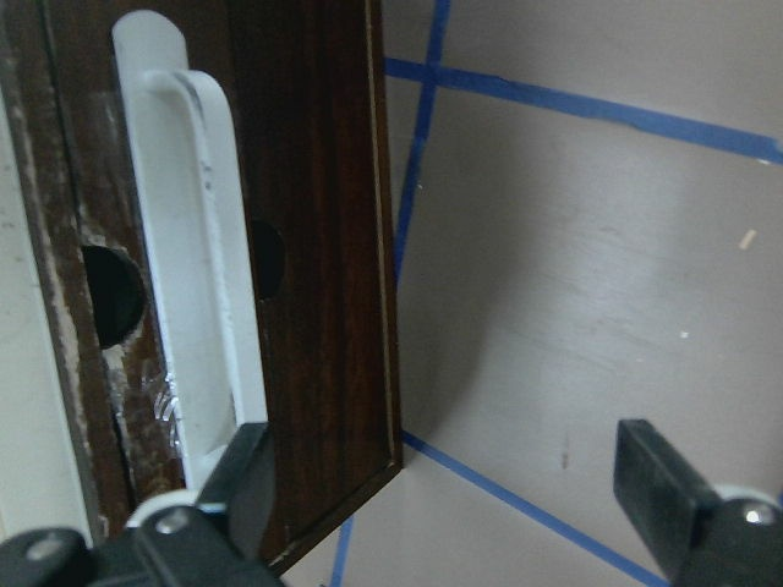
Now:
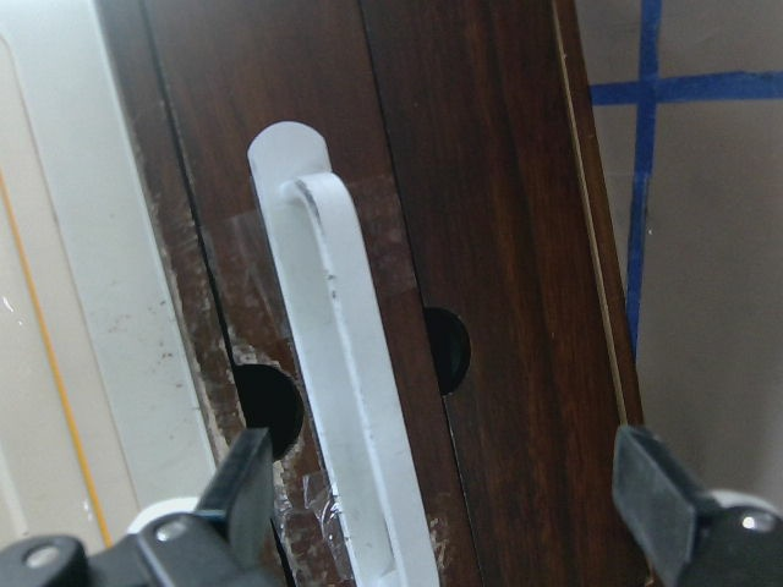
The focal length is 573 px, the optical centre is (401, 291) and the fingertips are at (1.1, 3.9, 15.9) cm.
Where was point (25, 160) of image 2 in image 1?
out of view
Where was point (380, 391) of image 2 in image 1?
[240, 280]
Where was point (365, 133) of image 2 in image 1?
[215, 44]
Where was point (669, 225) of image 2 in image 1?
[435, 182]
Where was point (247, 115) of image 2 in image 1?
out of view
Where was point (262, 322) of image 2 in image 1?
[114, 205]
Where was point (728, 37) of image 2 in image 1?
[493, 49]
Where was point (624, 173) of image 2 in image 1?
[405, 136]
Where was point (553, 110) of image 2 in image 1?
[359, 69]
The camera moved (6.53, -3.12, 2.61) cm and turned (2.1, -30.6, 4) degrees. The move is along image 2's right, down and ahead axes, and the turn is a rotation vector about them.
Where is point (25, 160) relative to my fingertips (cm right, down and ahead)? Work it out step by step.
Match in image 1: out of view, so can't triangulate
Depth ≈ 18.0 cm
Right of the camera = (x - centre x) × depth / focal length = (25 - 401) × 18.0 / 573 = -11.8 cm
Down from the camera = (y - centre y) × depth / focal length = (160 - 291) × 18.0 / 573 = -4.1 cm
Offset = (right, down, depth) - fingertips = (-11.8, -4.1, 18.0) - (1.1, 3.9, 15.9) = (-12.9, -8.0, 2.1) cm
Between the fingers? no
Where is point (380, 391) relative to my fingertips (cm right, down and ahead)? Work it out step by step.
Match in image 1: (240, 280)
Lens distortion: small
With the camera's turn undone = (240, 280) rotated by (-2.1, 30.6, -4) degrees = (554, 302)
Shift in x = 554 - 380 = 174 px
Pixels from centre = 554 - 401 = 153 px
Depth = (focal length × move right - pixels from centre × move ahead) / shift = (573 × 6.53 - 153 × 2.61) / 174 = (3741.69 - 399.33) / 174 = 3342.36 / 174 = 19.2 cm
Right of the camera = (x - centre x) × depth / focal length = (380 - 401) × 19.2 / 573 = -0.7 cm
Down from the camera = (y - centre y) × depth / focal length = (391 - 291) × 19.2 / 573 = 3.4 cm
Offset = (right, down, depth) - fingertips = (-0.7, 3.4, 19.2) - (1.1, 3.9, 15.9) = (-1.8, -0.5, 3.3) cm
Between the fingers? no
